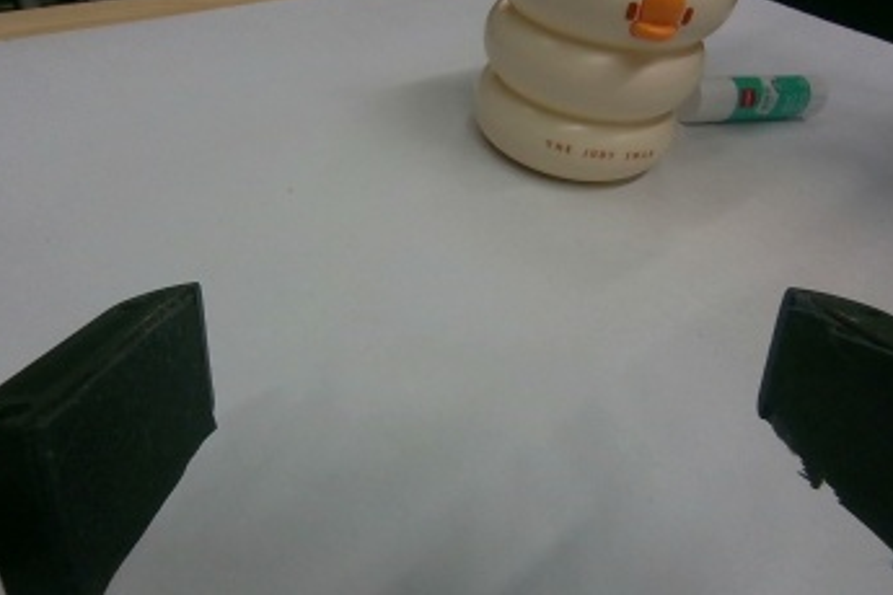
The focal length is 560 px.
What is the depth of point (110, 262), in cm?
20.2
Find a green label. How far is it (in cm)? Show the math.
Pixel: (772, 97)
Edge pixels: (770, 78), (770, 120)
Span in the image = 120 - 78 = 42 px
Real span ≈ 2.4 cm
Depth = focal length * real span / span in the image = 560 * 2.4 / 42 = 32.0 cm
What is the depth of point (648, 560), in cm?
14.9
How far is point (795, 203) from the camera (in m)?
0.285
